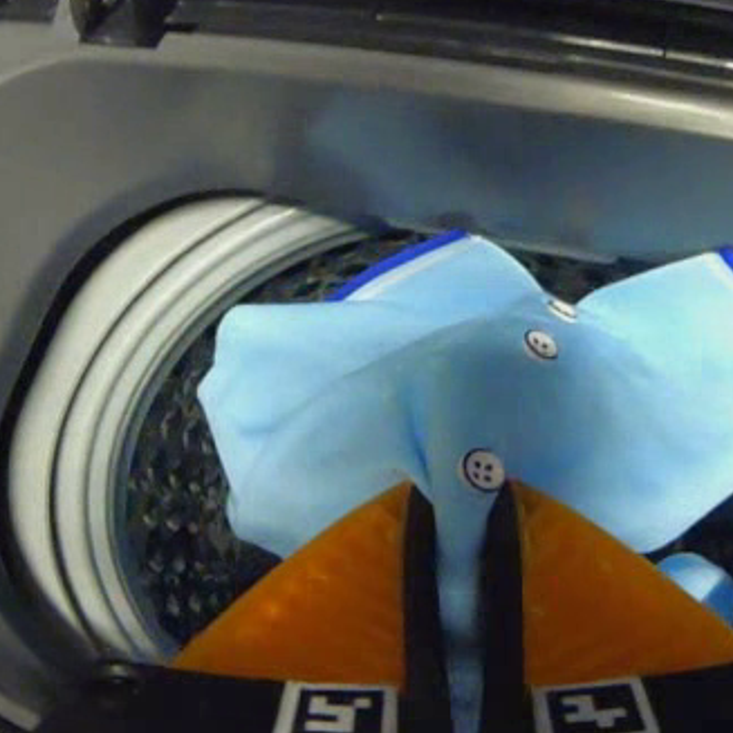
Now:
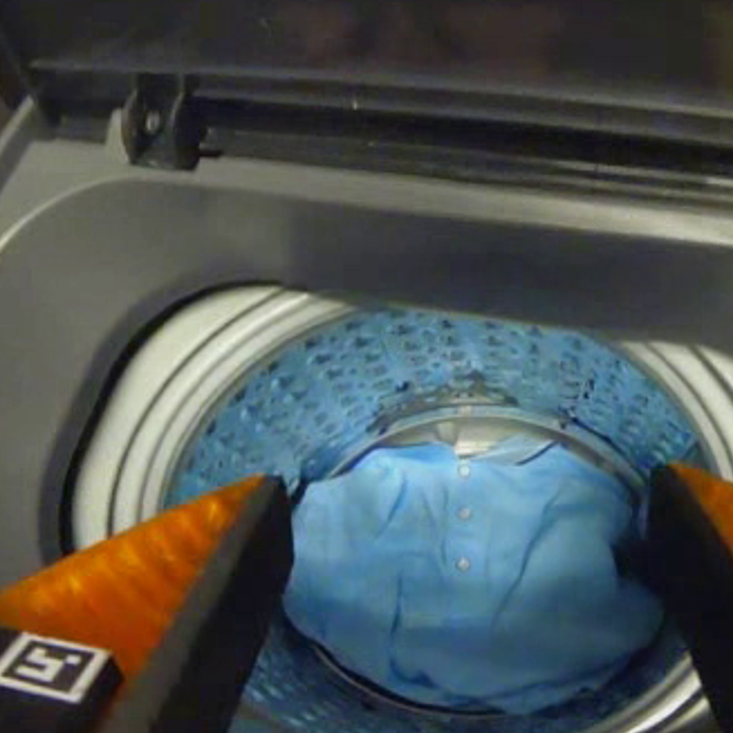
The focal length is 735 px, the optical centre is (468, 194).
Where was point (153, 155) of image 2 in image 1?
[108, 31]
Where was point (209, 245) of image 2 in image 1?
[178, 144]
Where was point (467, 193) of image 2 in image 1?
[499, 77]
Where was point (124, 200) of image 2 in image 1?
[74, 85]
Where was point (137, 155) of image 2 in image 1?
[90, 31]
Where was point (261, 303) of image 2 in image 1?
[238, 218]
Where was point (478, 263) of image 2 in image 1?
[507, 169]
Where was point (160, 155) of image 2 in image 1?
[116, 30]
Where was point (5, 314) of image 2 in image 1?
out of view
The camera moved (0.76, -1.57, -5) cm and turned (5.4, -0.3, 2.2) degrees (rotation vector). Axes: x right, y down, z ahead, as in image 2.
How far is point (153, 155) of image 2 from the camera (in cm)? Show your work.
Same point in image 1: (108, 31)
Lens distortion: too large to triangulate
Estimated depth ≈ 24.4 cm
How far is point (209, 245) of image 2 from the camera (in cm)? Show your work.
Same point in image 1: (178, 144)
Lens distortion: too large to triangulate
Estimated depth ≈ 26.4 cm
